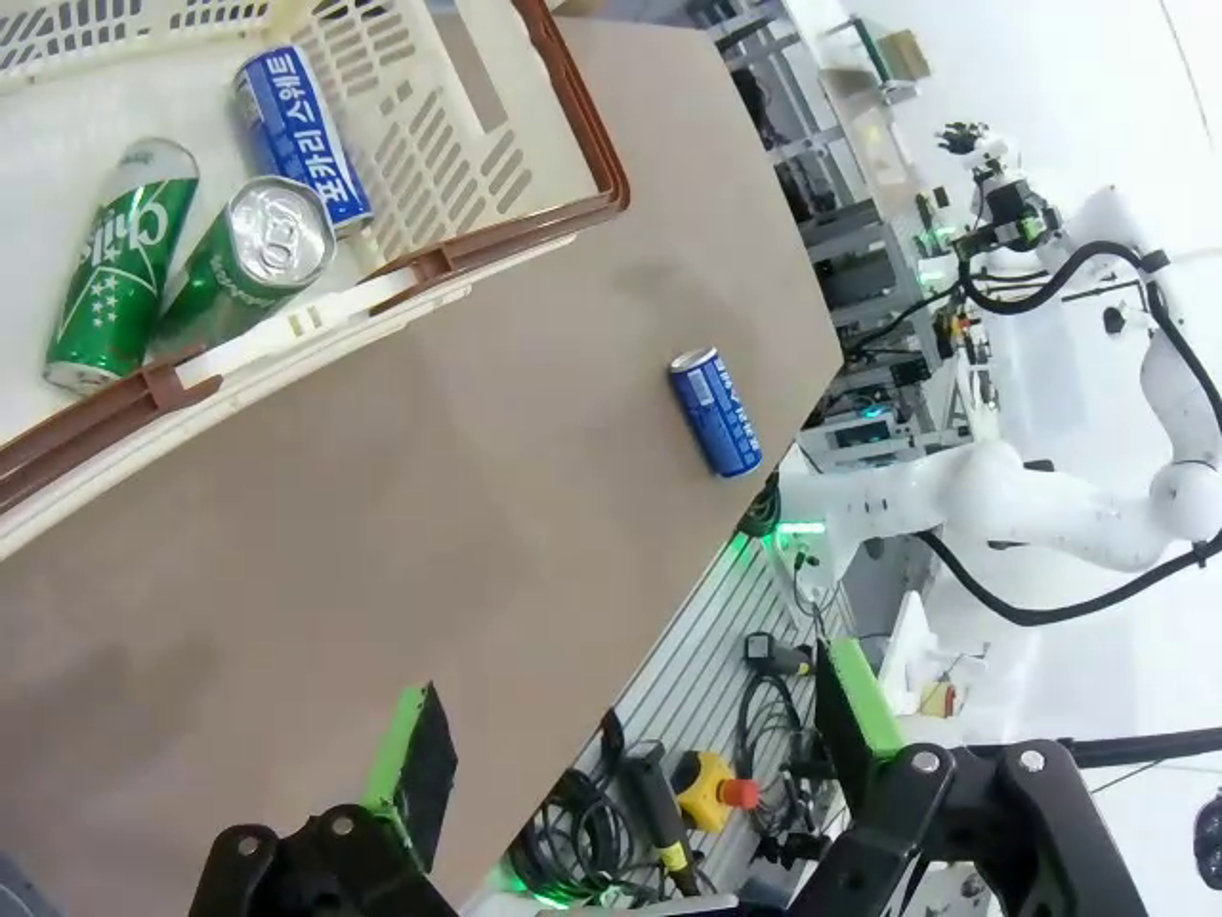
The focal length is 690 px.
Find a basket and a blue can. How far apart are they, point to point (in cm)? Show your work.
Basket: at (478, 153), depth ≈ 34.4 cm
Blue can: at (716, 411), depth ≈ 69.4 cm
Difference in the image plane ≈ 21.0 cm
Depth difference = 69.4 − 34.4 = 35.0 cm
Straight-line distance = √(difference in the image plane² + depth difference²) = √(21.0² + 35.0²) = 40.8 cm
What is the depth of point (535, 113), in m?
0.31
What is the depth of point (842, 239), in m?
2.79
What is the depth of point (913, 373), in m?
2.82
